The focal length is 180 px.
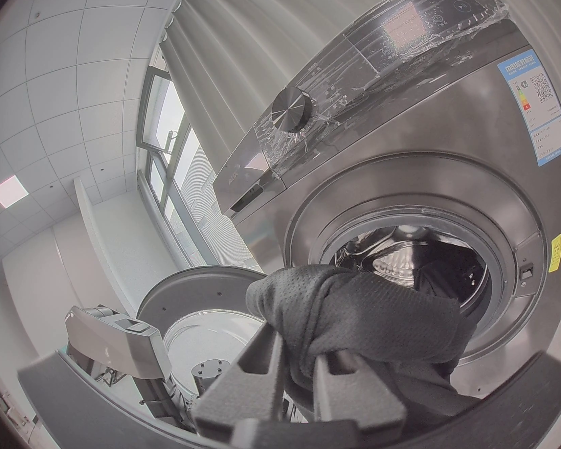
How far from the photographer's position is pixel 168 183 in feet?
8.145

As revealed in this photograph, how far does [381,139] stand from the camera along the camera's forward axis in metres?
0.156

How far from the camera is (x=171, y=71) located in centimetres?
112.3

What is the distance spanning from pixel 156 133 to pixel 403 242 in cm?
332.2

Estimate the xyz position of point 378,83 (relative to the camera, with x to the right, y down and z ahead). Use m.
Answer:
(0.094, -0.138, 0.125)

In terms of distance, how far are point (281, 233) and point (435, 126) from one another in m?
0.280

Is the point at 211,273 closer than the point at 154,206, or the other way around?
the point at 211,273

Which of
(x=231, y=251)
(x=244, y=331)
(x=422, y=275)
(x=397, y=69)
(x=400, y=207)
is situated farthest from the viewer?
(x=231, y=251)

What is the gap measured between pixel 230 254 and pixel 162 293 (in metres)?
1.990

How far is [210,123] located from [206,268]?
109.8cm

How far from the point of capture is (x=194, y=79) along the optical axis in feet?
3.209

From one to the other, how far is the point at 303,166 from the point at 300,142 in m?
0.034

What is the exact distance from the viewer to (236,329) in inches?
11.90

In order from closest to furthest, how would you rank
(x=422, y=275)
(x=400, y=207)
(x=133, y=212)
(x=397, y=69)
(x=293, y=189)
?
(x=397, y=69) < (x=400, y=207) < (x=293, y=189) < (x=422, y=275) < (x=133, y=212)

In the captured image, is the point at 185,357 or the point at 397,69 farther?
the point at 185,357

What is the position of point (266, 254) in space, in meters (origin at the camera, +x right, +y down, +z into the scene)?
(-0.031, 0.067, 0.390)

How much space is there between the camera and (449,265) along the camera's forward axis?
343mm

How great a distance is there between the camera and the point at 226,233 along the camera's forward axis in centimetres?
210.7

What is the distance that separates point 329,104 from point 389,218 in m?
0.153

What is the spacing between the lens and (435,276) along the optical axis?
0.338 meters

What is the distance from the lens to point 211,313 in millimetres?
317

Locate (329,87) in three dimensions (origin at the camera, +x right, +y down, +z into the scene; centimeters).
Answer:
(5.3, -15.3, 15.9)

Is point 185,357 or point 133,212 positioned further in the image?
point 133,212
